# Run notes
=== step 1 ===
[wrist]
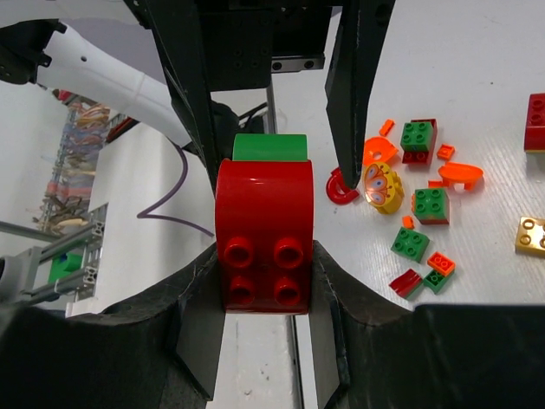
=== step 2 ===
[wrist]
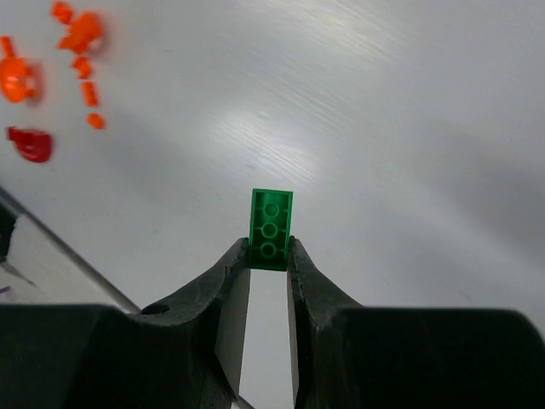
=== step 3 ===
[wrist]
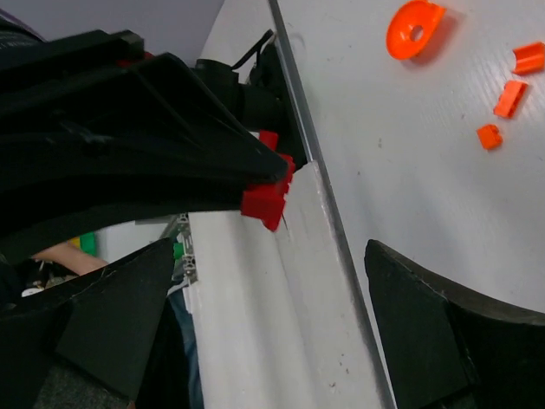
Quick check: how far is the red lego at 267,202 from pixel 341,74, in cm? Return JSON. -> {"answer_cm": 27.8}
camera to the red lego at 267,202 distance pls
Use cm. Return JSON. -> {"answer_cm": 15.5}
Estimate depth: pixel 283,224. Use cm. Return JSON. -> {"answer_cm": 49.1}
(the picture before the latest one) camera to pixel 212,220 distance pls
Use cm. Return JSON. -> {"answer_cm": 33.2}
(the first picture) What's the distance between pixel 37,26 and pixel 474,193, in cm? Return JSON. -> {"answer_cm": 52.4}
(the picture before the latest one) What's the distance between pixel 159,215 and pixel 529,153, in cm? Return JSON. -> {"answer_cm": 32.2}
